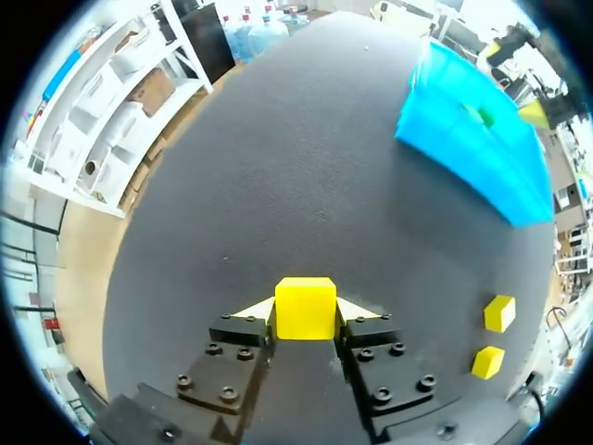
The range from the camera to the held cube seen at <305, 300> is 10.1 cm.
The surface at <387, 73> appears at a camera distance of 19.3 cm.
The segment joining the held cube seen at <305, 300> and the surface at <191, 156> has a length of 17.9 cm.
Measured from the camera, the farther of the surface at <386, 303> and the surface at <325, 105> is the surface at <325, 105>.
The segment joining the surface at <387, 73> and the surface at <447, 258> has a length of 24.9 cm.
